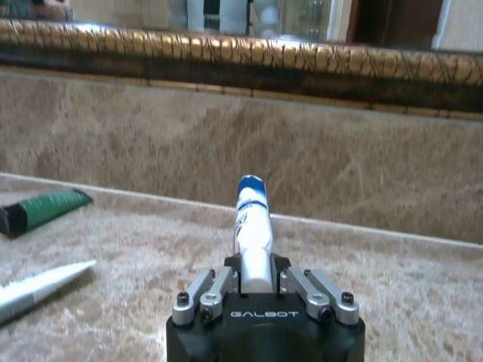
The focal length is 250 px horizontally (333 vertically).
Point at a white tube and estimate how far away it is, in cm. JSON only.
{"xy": [252, 226], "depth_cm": 23.4}
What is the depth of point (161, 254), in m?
0.27
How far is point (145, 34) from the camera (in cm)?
31.9
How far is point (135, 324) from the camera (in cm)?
19.5
